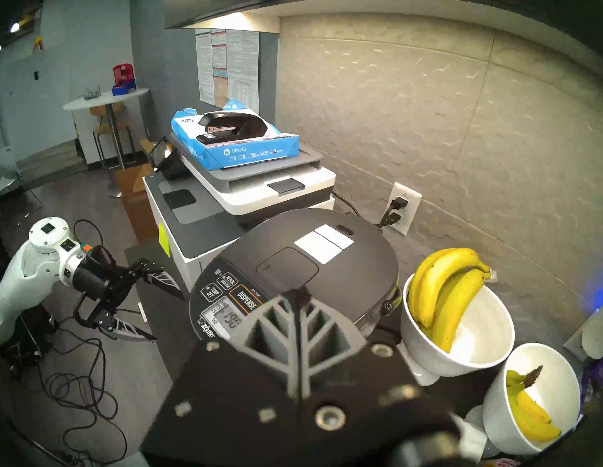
**Question:** The button located at column 248, row 299 is how far from the camera? I need it in centimeters. Format: JSON
**Answer:** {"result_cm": 25.2}

